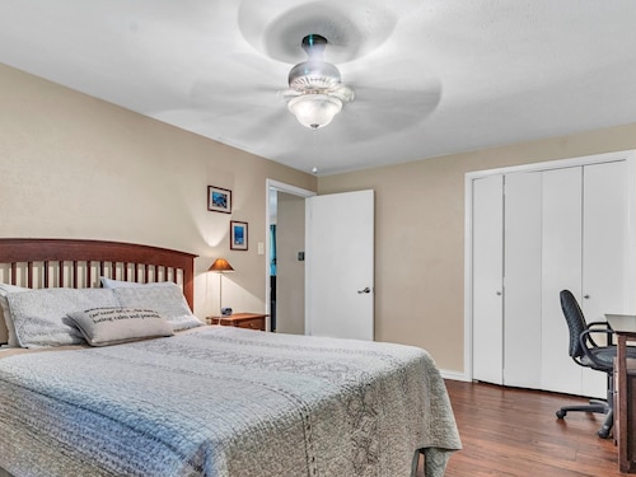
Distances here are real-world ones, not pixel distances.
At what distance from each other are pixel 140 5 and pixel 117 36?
13.5 inches

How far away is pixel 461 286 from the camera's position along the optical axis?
14.3ft

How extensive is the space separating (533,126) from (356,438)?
126 inches

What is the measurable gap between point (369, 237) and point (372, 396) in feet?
10.8

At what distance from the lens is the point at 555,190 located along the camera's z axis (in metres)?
3.95

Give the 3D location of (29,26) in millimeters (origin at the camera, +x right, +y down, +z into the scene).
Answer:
(-1474, -1085, 2087)

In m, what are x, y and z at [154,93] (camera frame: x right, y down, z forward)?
(-1.15, -1.02, 2.90)

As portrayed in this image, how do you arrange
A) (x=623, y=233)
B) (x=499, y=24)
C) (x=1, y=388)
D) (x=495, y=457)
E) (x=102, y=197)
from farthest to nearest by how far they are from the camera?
1. (x=623, y=233)
2. (x=102, y=197)
3. (x=495, y=457)
4. (x=499, y=24)
5. (x=1, y=388)

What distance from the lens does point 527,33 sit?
2.21 meters

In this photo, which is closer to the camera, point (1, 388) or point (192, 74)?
point (1, 388)

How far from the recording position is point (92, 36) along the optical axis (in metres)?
2.19

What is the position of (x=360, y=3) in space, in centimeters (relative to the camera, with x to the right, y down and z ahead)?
(19, -107, 192)

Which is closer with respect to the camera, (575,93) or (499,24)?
(499,24)

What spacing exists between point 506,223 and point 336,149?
1.85 m

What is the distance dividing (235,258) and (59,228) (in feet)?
5.65

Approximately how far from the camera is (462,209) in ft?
14.4

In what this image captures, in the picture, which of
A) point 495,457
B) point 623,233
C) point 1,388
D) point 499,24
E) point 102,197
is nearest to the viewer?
point 1,388

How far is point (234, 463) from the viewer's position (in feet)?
3.64

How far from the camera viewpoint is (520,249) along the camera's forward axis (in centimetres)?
410

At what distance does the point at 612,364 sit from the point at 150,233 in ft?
11.5

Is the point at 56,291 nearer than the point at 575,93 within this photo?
Yes

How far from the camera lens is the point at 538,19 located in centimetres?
208

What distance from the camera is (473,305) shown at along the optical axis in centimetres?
432
